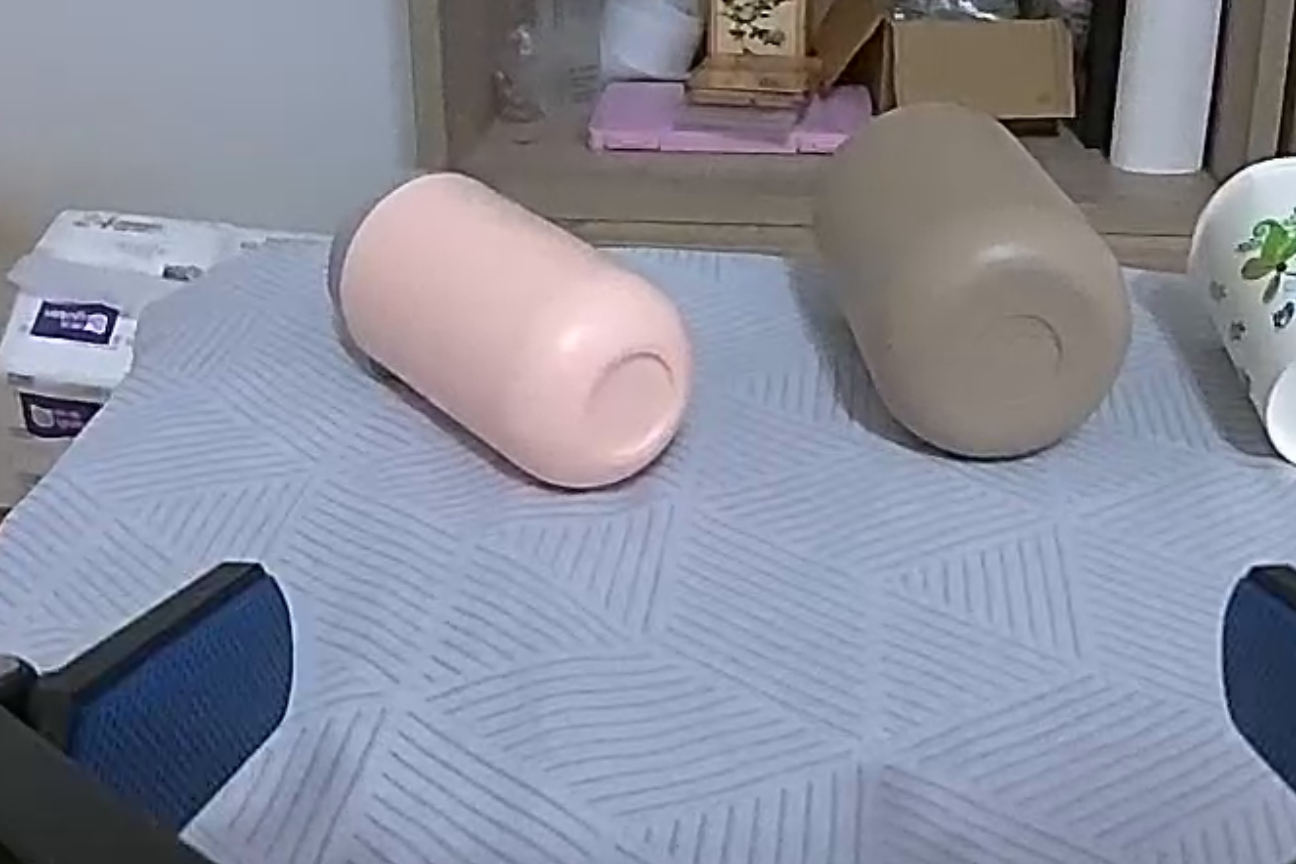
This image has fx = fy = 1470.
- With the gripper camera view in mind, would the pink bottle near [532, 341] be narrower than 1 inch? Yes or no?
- No.
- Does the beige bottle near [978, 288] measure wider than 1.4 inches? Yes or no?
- Yes.
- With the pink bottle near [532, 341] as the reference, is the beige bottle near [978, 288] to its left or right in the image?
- Right.
